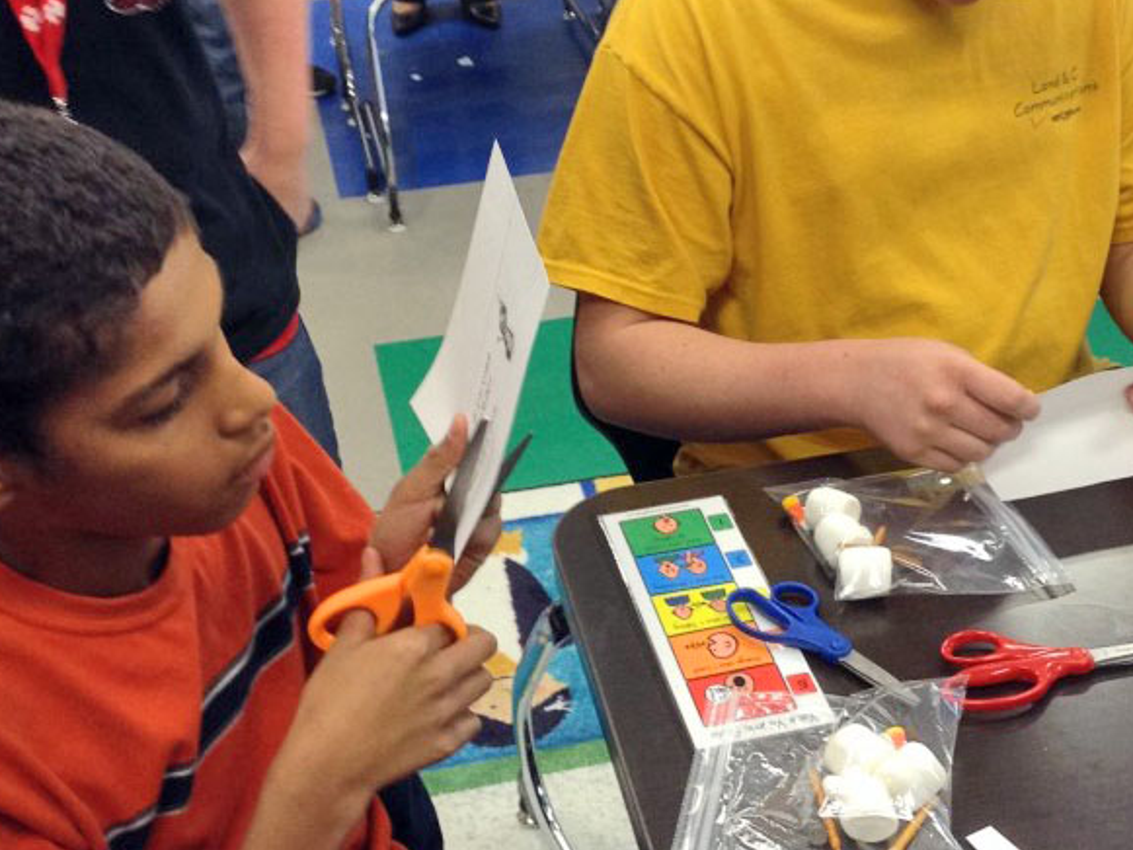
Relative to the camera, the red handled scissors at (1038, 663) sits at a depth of 5 feet.
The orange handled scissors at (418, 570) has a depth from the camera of 4 feet.
